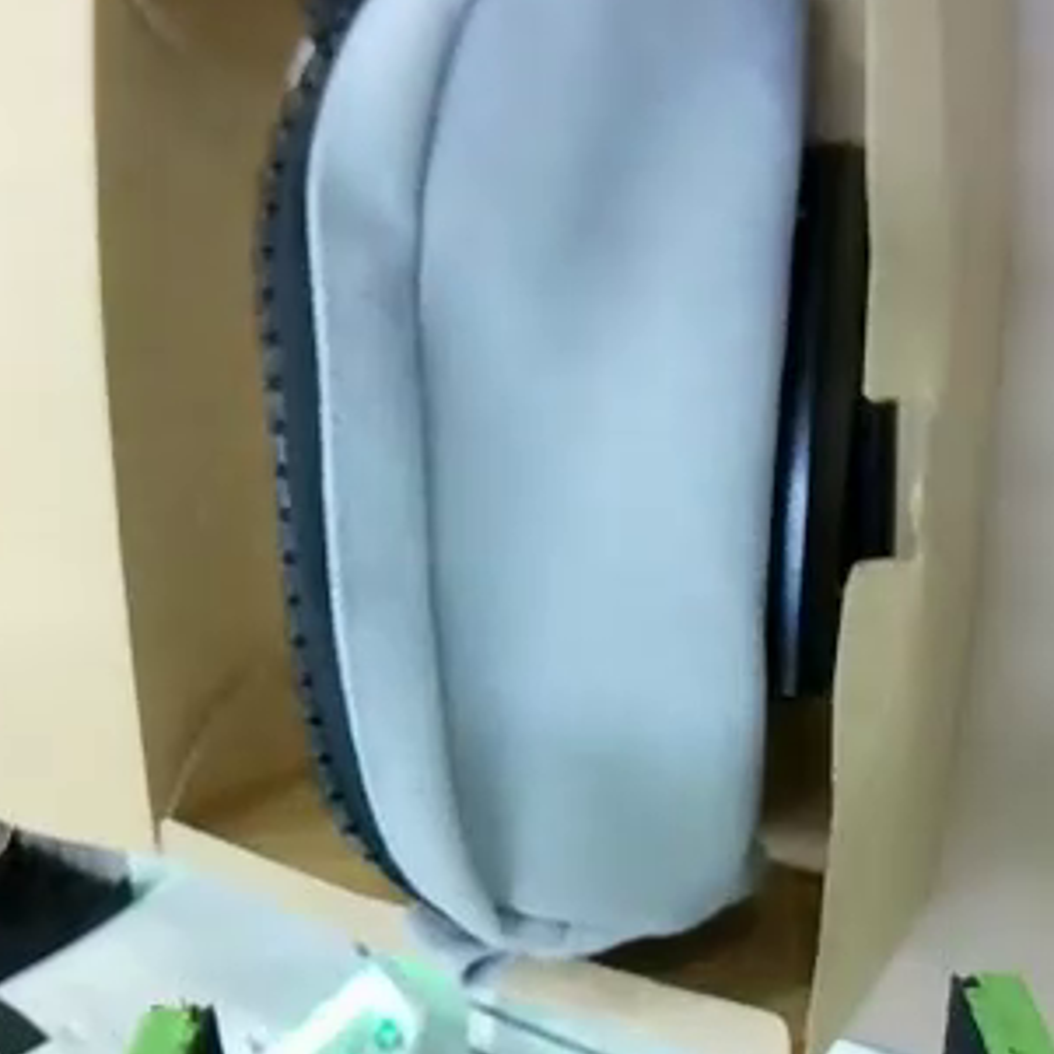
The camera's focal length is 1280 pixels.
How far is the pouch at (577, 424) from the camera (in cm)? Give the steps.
Physical size ~ 9.0 cm
Edges: (277, 404), (776, 438)
Size in the image = sqrt((776 - 277)**2 + (438 - 404)**2) = 500 px
Distance from the camera = focal length * physical size / size in the image = 1280 * 9.0 / 500 = 23.0 cm
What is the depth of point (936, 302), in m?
0.19
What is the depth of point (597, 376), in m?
0.22
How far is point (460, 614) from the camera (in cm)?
23.6
